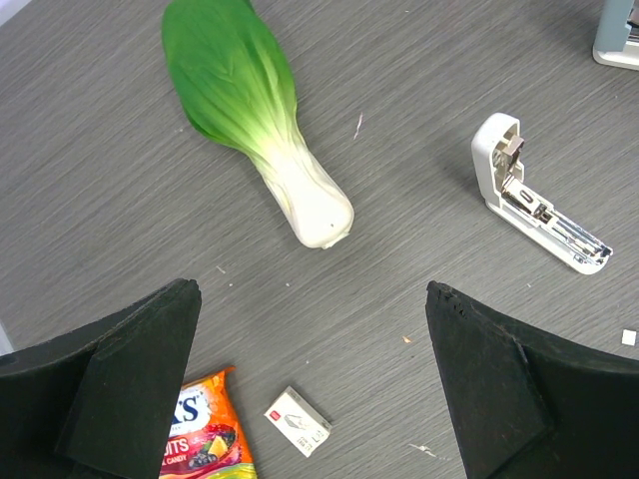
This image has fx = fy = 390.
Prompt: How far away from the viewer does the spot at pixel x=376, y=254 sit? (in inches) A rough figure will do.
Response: 14 inches.

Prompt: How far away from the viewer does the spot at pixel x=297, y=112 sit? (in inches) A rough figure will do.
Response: 15 inches.

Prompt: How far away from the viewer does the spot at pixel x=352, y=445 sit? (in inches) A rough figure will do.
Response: 14 inches.

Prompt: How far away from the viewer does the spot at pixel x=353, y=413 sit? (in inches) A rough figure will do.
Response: 14 inches.

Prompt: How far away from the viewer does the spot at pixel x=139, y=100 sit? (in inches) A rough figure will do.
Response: 16 inches.

